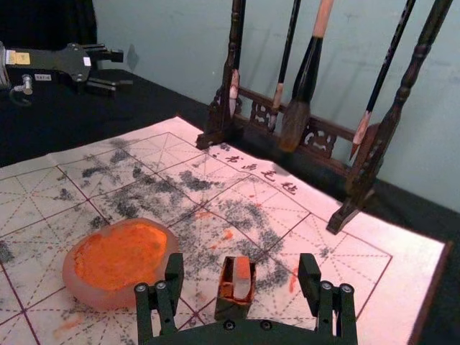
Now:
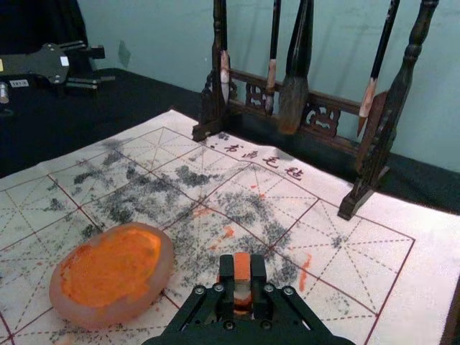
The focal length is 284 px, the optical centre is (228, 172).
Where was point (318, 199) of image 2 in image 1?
[310, 213]
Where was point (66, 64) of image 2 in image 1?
[88, 64]
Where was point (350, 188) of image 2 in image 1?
[339, 206]
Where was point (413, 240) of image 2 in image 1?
[391, 256]
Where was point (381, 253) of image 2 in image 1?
[362, 265]
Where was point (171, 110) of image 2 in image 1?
[176, 117]
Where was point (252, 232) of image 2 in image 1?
[249, 237]
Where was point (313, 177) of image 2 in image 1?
[306, 193]
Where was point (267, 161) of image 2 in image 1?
[265, 174]
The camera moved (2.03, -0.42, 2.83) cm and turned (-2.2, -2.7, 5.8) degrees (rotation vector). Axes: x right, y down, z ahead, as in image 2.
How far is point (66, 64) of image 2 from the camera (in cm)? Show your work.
Match in image 1: (88, 64)
Lens distortion: small
Corrected for the turn = (88, 64) rotated by (2.2, 2.7, -5.8) degrees = (92, 68)
Parallax in x = 92 - 66 = 26 px
Pixels from centre = 92 - 228 = -136 px
Depth = (focal length · move right - pixels from centre · move ahead) / parallax = (284 · 2.03 - (-136) · 2.83) / 26 = (576.52 - (-384.88)) / 26 = 961.4 / 26 = 37.0 cm
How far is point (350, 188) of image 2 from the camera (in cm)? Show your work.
Match in image 1: (339, 206)
Lens distortion: small
Corrected for the turn = (339, 206) rotated by (2.2, 2.7, -5.8) degrees = (357, 183)
Parallax in x = 357 - 350 = 7 px, too small to triangulate
Estimated depth ≈ 33.9 cm
